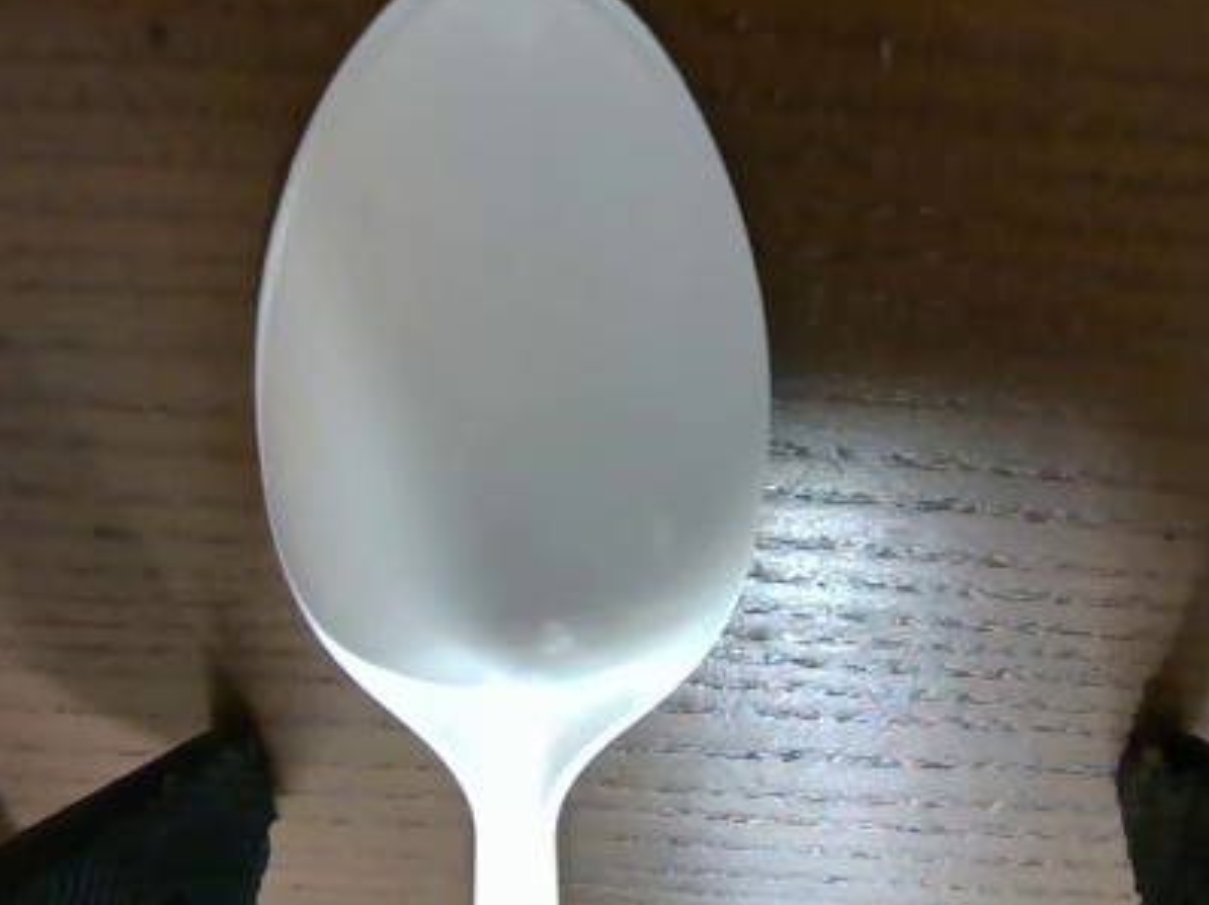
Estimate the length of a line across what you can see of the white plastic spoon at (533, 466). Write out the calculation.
Real span ≈ 3.7 cm
Opposite edges: (262, 466), (767, 466)
Span in pixels = 767 - 262 = 505 px
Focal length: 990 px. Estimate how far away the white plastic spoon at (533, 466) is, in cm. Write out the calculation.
Distance from the camera = focal length · real span / span in pixels = 990 · 3.7 / 505 = 7.3 cm
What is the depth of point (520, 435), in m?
0.070
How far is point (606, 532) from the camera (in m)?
0.074
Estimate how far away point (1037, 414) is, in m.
0.074
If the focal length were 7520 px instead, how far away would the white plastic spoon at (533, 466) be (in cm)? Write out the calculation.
Distance from the camera = focal length · real span / span in pixels = 7520 · 3.7 / 505 = 55.1 cm
